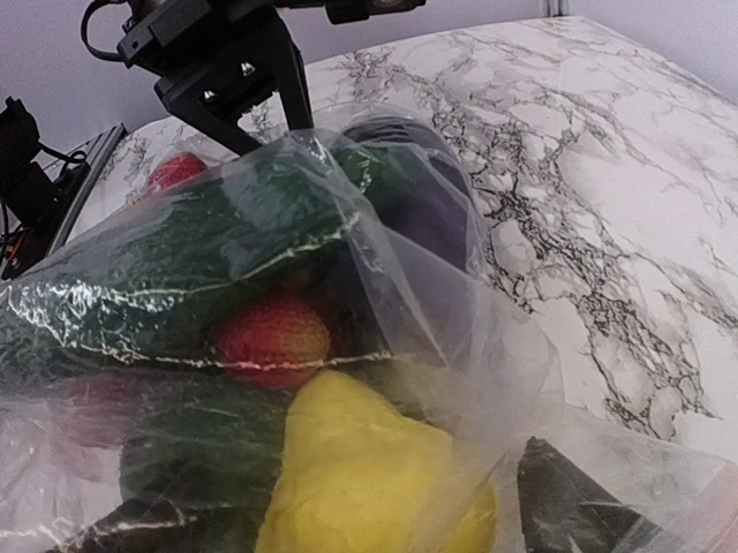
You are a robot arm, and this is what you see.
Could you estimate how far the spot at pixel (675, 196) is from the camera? 19.9cm
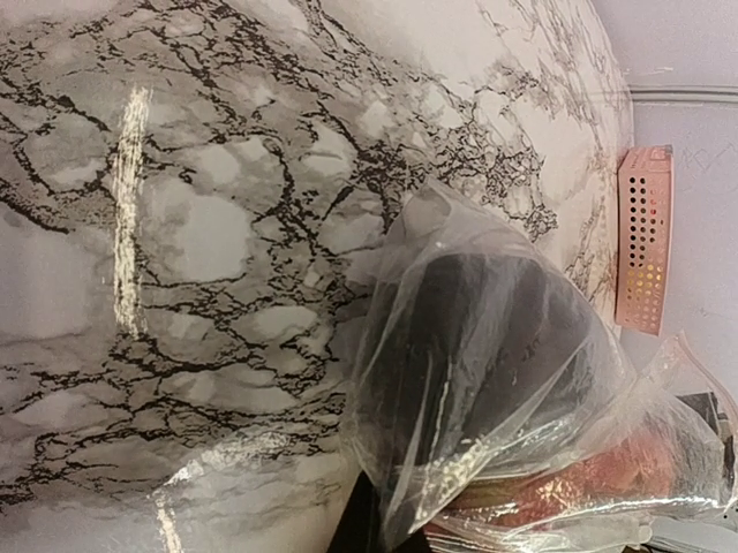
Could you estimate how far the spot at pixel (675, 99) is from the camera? 58.3cm
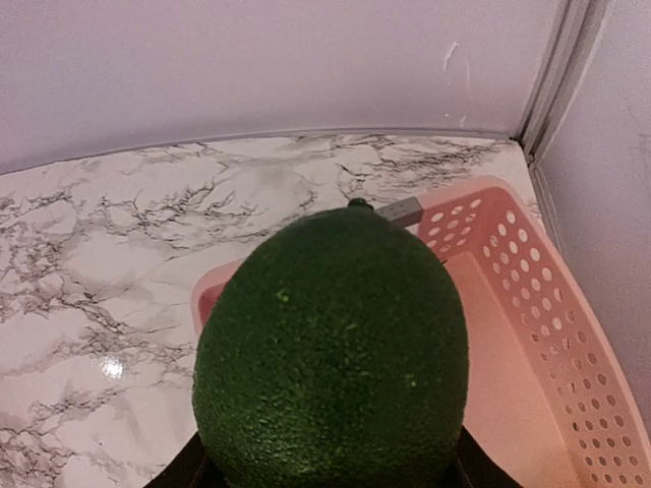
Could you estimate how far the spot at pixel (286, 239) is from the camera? 7.0cm
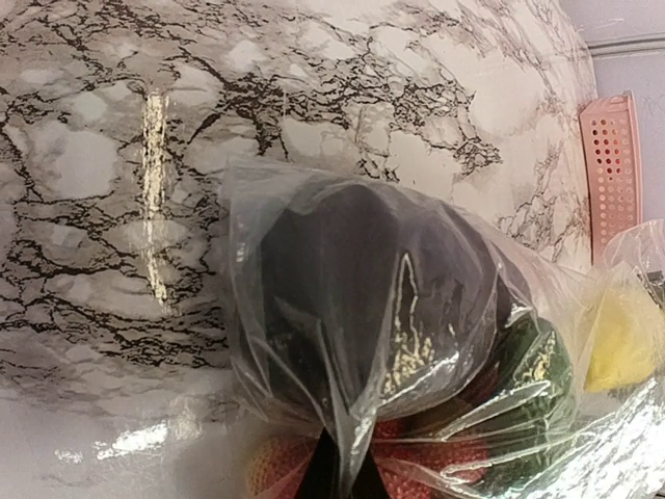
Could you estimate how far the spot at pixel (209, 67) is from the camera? 10.4cm
